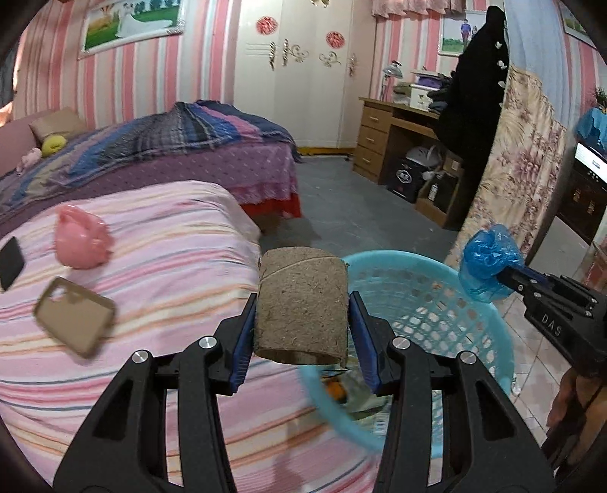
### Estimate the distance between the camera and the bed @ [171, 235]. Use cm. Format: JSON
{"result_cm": 27.6}

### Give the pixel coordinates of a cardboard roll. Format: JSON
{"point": [302, 303]}

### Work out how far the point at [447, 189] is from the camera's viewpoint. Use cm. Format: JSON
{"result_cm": 134.8}

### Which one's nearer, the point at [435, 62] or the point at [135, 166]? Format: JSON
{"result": "point at [135, 166]"}

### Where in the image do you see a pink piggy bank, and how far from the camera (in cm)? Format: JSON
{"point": null, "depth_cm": null}

